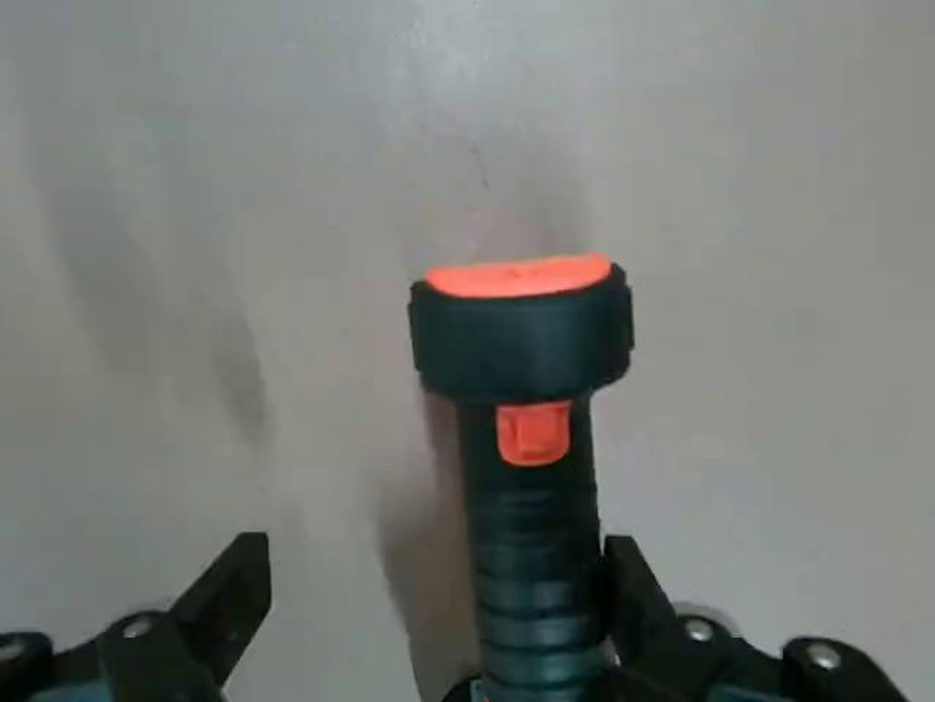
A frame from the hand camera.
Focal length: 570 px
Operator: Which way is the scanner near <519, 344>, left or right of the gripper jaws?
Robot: Right
